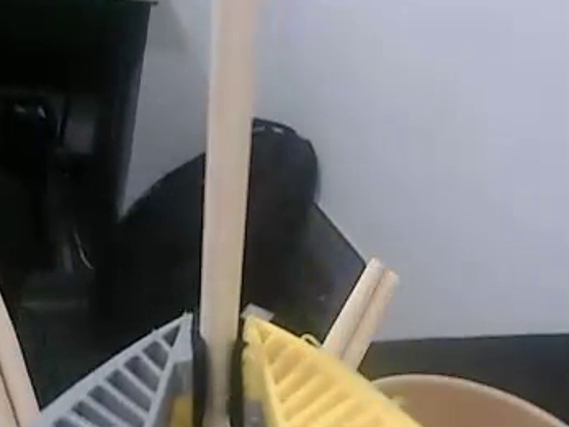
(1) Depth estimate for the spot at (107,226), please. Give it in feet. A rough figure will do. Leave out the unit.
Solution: 5
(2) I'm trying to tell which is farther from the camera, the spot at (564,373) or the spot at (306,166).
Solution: spot at (306,166)
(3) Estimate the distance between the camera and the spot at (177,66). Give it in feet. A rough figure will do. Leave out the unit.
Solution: 5
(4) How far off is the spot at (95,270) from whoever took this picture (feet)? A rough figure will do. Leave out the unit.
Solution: 5
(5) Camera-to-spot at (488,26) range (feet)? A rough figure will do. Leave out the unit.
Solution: 3
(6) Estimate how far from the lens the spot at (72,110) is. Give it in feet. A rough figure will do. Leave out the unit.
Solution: 5
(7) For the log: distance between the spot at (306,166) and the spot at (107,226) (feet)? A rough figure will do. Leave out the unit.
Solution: 2
